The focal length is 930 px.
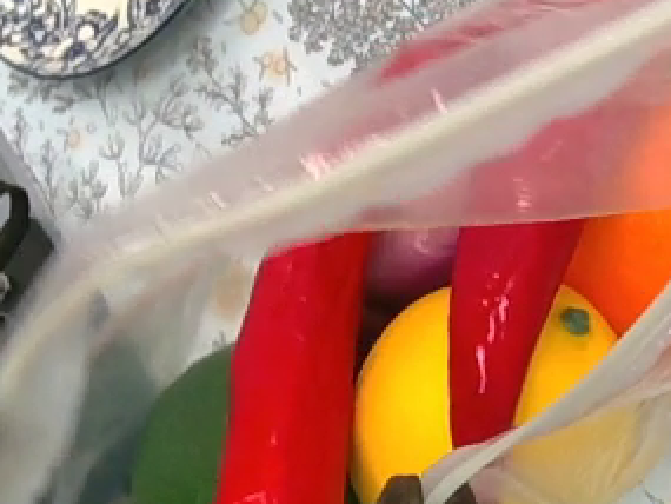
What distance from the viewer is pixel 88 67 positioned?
0.471m

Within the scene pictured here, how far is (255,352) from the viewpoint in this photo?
0.197m

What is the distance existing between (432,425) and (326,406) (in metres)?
0.023

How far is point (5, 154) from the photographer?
21.29 inches

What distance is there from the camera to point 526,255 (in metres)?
0.187

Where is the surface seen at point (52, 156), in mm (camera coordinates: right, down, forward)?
(-147, -48, 515)

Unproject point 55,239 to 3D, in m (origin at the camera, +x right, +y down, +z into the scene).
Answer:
(-0.145, -0.005, 0.506)

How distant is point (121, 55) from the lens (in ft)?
1.500

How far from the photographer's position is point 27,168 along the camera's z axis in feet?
1.730

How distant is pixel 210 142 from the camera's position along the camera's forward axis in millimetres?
448

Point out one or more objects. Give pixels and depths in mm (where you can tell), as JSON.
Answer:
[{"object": "yellow lemon", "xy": [403, 394], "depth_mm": 193}, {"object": "green round fruit", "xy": [175, 465]}, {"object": "long red chili", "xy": [286, 441], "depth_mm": 189}]

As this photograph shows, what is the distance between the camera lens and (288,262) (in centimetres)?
20.4
